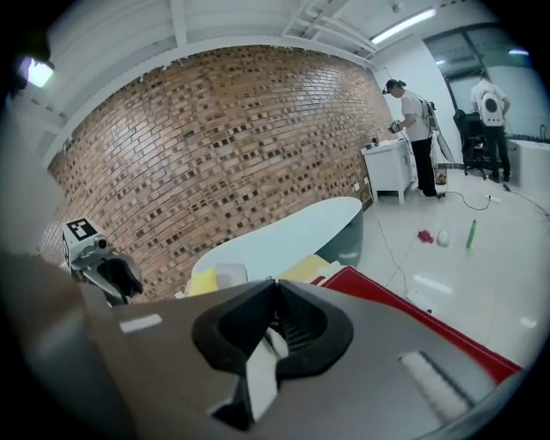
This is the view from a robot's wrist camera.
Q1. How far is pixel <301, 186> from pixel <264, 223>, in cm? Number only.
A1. 51.1

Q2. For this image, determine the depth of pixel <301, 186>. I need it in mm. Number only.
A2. 1235

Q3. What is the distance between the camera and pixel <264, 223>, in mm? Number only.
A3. 1155

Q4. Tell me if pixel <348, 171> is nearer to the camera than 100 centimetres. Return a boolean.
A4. false

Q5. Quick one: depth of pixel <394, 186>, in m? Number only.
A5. 1.374

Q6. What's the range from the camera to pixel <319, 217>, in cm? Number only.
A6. 111.5

